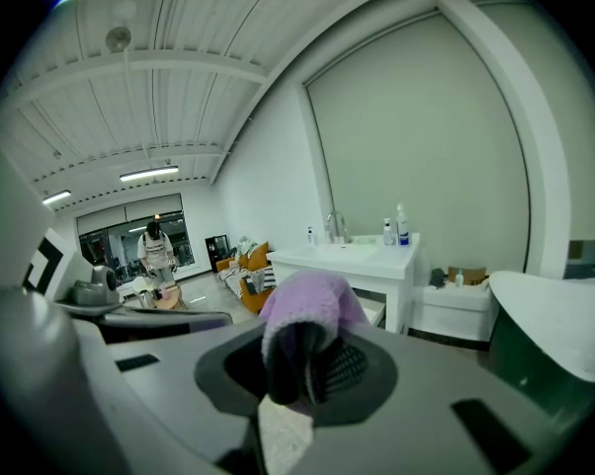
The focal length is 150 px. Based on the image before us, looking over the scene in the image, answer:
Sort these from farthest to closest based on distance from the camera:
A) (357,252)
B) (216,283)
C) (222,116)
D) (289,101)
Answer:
(216,283), (222,116), (289,101), (357,252)

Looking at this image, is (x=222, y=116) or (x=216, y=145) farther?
(x=216, y=145)

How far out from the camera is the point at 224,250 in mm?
4008

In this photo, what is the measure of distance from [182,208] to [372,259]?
16.294 ft

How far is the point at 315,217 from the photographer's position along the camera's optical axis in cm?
138.9

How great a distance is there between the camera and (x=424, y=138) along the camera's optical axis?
0.71 meters

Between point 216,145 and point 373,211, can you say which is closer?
point 373,211

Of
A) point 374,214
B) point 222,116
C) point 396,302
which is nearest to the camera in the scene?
point 396,302

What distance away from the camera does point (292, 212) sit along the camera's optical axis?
5.380ft

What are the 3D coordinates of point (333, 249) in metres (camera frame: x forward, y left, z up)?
(1.019, -0.251, -0.083)

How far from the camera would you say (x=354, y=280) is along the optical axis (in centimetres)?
66.6

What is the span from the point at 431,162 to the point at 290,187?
129.2 centimetres

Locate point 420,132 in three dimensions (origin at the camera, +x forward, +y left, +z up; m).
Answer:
(0.715, -0.830, 0.719)

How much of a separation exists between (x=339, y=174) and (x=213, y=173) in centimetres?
365.1

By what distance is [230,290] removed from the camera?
2.48 metres

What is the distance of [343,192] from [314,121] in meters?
0.82

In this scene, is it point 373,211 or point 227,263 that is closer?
point 373,211

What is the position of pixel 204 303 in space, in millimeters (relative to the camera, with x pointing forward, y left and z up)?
(2117, 1542, -1083)

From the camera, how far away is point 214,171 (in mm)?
3453

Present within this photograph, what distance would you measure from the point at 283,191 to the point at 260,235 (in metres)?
0.94

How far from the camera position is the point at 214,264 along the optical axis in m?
3.90

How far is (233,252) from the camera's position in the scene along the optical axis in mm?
3536

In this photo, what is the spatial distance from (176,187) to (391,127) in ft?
16.65
